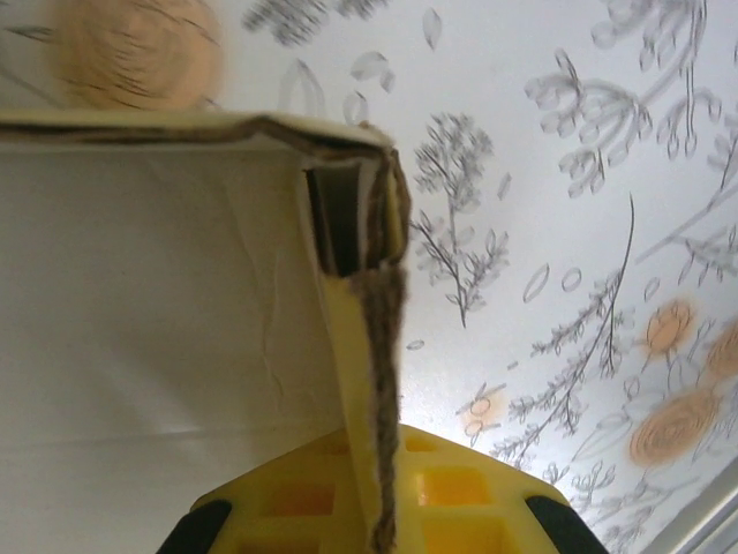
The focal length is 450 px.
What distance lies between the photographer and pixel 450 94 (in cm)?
9.4

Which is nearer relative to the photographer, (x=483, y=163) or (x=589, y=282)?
(x=483, y=163)

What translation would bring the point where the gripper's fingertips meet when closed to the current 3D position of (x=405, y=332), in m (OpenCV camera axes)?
(0.008, -0.021, 0.027)

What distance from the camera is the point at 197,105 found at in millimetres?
83

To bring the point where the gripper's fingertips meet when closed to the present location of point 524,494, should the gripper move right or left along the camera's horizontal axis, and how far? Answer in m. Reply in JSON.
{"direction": "right", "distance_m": 0.020}

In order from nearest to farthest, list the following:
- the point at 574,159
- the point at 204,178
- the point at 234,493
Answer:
the point at 234,493 → the point at 204,178 → the point at 574,159

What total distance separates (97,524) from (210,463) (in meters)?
0.035

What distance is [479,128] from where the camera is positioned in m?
0.099

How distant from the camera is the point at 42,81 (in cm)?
7.6

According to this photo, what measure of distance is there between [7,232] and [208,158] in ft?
0.130

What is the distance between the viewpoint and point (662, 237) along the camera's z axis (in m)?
0.127

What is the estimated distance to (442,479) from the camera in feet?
0.234

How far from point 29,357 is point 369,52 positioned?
94mm

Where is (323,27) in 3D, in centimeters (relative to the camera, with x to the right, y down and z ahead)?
(-0.9, -4.6, 8.3)

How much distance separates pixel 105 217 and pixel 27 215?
0.044 feet

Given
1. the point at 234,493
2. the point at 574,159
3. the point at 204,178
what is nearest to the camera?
the point at 234,493

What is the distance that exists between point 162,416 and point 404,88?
9.3cm

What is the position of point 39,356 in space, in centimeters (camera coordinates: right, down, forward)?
(-7.0, 1.7, 9.4)

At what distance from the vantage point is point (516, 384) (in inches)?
5.51

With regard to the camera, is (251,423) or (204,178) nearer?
(204,178)

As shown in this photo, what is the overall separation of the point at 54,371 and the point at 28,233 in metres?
0.031

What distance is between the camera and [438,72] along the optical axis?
91 mm

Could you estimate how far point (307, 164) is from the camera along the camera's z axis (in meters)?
0.090

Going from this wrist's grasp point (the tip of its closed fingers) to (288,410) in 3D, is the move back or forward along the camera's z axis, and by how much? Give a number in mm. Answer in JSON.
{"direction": "forward", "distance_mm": 20}

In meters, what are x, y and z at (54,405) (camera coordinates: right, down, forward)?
(-0.071, 0.029, 0.100)

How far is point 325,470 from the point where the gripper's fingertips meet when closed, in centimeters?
2.3

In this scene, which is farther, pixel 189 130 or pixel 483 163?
pixel 483 163
